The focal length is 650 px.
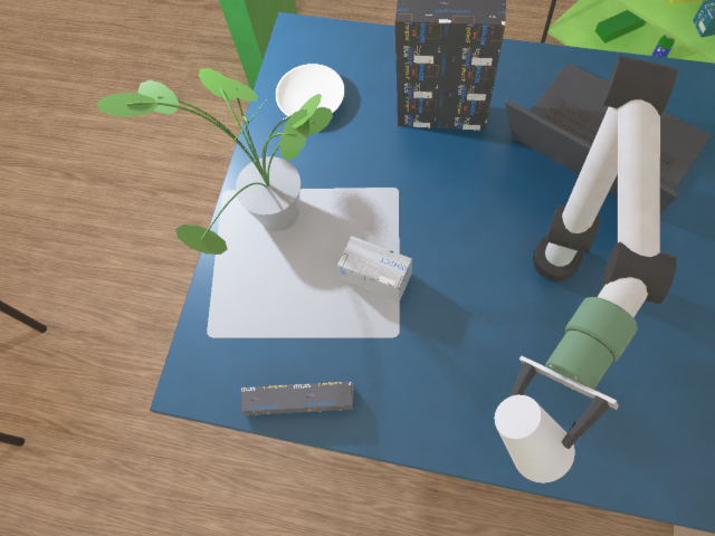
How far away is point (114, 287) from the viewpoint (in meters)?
2.30

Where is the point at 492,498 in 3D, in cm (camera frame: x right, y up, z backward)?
(40.2, -68.9, -195.1)

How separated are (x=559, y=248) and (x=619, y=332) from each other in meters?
0.36

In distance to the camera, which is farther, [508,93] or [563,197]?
[508,93]

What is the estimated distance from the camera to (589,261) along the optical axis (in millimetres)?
1233

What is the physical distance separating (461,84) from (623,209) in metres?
0.49

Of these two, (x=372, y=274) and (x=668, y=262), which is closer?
(x=668, y=262)

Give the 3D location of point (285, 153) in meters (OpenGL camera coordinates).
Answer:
(-0.112, 0.179, -1.019)

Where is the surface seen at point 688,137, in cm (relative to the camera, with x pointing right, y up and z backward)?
(66.0, 25.9, -130.2)

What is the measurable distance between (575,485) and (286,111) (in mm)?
915

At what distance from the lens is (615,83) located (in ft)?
2.70

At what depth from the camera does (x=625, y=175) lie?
0.84 m

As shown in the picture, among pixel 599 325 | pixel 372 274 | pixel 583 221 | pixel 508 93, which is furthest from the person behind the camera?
pixel 508 93

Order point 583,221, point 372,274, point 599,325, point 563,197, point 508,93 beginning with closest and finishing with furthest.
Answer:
1. point 599,325
2. point 583,221
3. point 372,274
4. point 563,197
5. point 508,93

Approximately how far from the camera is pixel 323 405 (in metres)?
1.13

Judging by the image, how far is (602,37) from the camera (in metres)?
2.19

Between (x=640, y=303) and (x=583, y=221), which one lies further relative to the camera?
(x=583, y=221)

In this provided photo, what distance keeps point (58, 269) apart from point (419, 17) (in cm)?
176.8

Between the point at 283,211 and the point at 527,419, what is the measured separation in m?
0.63

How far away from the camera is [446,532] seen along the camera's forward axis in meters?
1.93

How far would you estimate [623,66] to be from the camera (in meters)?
0.82

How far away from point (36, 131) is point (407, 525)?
202.7 centimetres

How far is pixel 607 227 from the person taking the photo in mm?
1256
